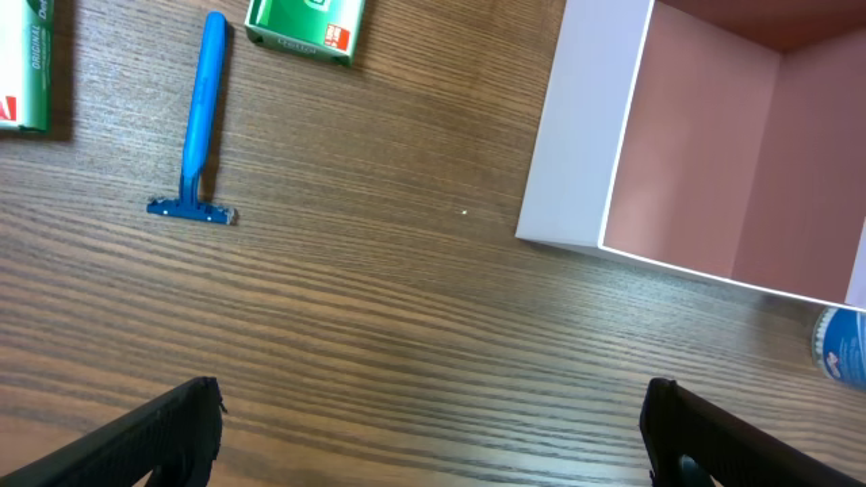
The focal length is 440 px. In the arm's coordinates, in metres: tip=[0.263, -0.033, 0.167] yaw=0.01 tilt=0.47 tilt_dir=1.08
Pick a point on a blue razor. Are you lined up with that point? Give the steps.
Blue razor: pixel (187, 209)
Spot straight below the gripper: (361, 284)
Offset right in the image: about -0.096 m
Offset up in the image: about 0.044 m
Image right, in the arm's axes = (cos(yaw), sin(yaw)) = (cos(0.01), sin(0.01)) = (1.000, 0.010)
Image up, in the arm's axes = (-sin(yaw), cos(yaw)) = (-0.010, 1.000)
Move = offset right * image right + offset up * image up = -0.096 * (1.000, 0.010) + 0.044 * (-0.010, 1.000) = (-0.096, 0.043) m
New position = tip + move = (0.263, -0.033) + (-0.096, 0.043) = (0.167, 0.010) m
Length of the move = sqrt((-0.096)^2 + 0.043^2) = 0.105 m
Lined up (within 0.02 m)? 0.105 >= 0.02, so no
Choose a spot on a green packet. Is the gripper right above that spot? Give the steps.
Green packet: pixel (34, 76)
Spot straight below the gripper: (361, 284)
Offset right in the image: about -0.159 m
Offset up in the image: about 0.107 m
Image right, in the arm's axes = (cos(yaw), sin(yaw)) = (cos(0.01), sin(0.01)) = (1.000, 0.010)
Image up, in the arm's axes = (-sin(yaw), cos(yaw)) = (-0.010, 1.000)
Move = offset right * image right + offset up * image up = -0.159 * (1.000, 0.010) + 0.107 * (-0.010, 1.000) = (-0.160, 0.105) m
New position = tip + move = (0.263, -0.033) + (-0.160, 0.105) = (0.103, 0.072) m
Length of the move = sqrt((-0.160)^2 + 0.105^2) = 0.191 m
Lined up (within 0.02 m)? 0.191 >= 0.02, so no
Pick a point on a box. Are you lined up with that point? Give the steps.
Box: pixel (698, 169)
Spot straight below the gripper: (361, 284)
Offset right in the image: about 0.250 m
Offset up in the image: about 0.082 m
Image right, in the arm's axes = (cos(yaw), sin(yaw)) = (cos(0.01), sin(0.01)) = (1.000, 0.010)
Image up, in the arm's axes = (-sin(yaw), cos(yaw)) = (-0.010, 1.000)
Move = offset right * image right + offset up * image up = 0.250 * (1.000, 0.010) + 0.082 * (-0.010, 1.000) = (0.249, 0.085) m
New position = tip + move = (0.263, -0.033) + (0.249, 0.085) = (0.512, 0.052) m
Length of the move = sqrt(0.249^2 + 0.085^2) = 0.263 m
Lined up (within 0.02 m)? 0.263 >= 0.02, so no
